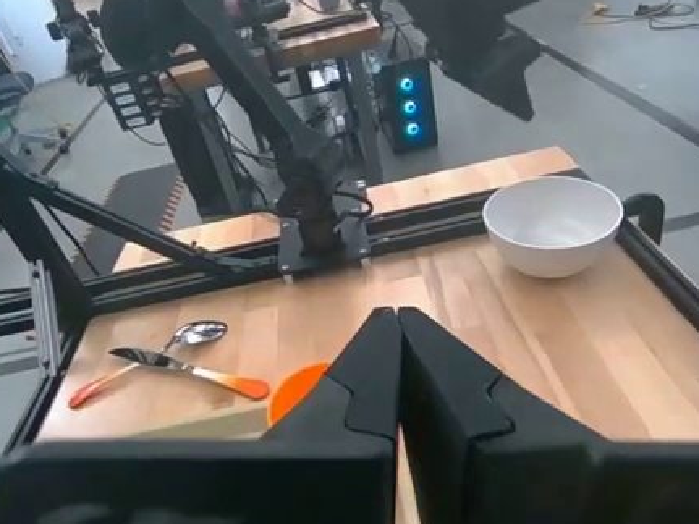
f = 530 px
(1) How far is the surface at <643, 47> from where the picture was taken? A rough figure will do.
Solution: 3.5 metres
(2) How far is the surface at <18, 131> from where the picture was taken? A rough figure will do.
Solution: 4.0 metres
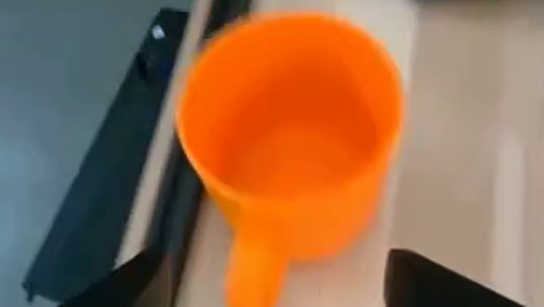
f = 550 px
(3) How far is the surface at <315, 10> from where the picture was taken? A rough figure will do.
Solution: 0.3 metres
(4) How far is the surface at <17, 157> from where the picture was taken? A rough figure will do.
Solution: 1.3 metres
